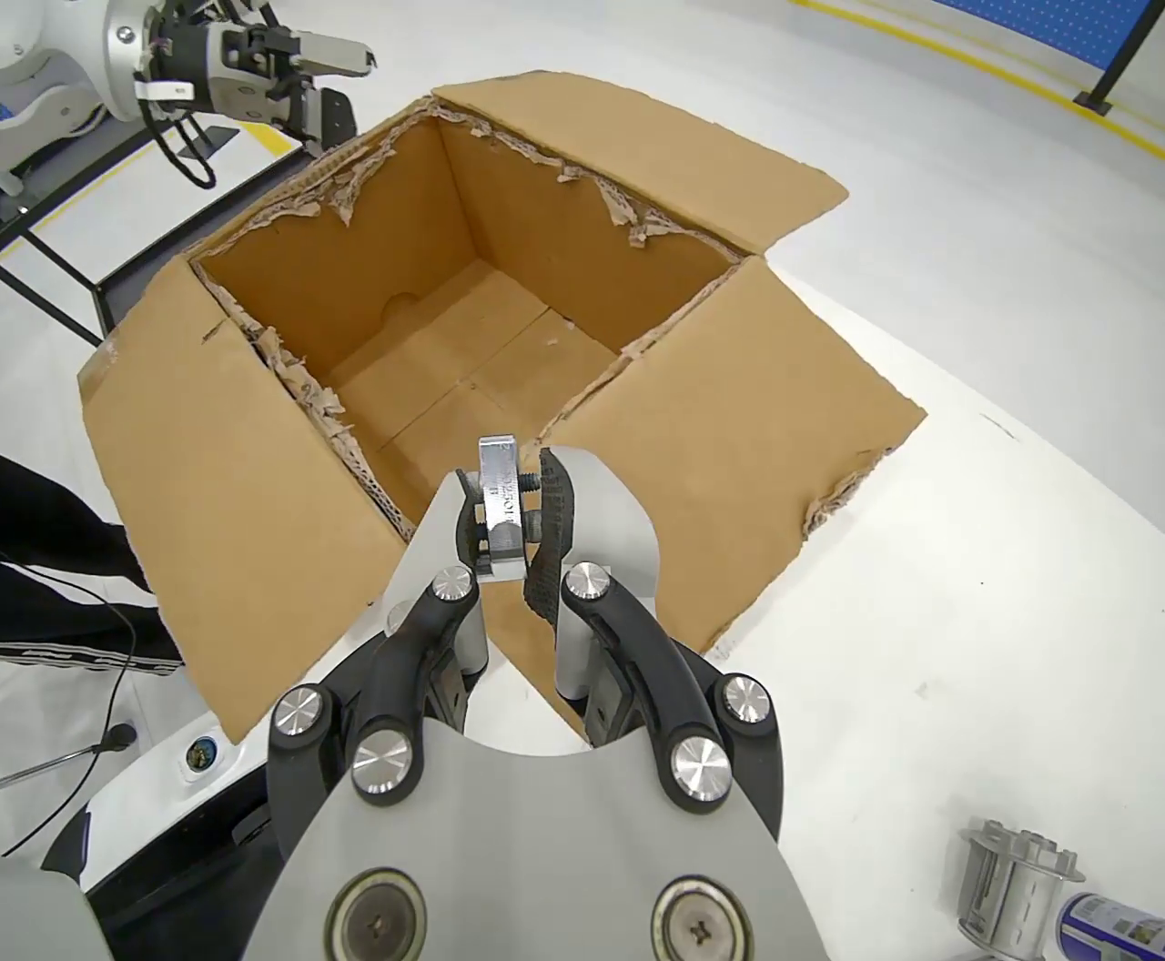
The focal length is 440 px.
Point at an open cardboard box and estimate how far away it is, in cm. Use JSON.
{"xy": [729, 428], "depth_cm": 20.9}
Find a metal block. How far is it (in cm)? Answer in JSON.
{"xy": [500, 508], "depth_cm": 11.6}
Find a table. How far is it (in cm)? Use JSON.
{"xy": [1002, 592], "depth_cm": 29.0}
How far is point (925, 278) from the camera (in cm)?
122.9
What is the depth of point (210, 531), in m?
0.211
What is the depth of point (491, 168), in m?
0.354
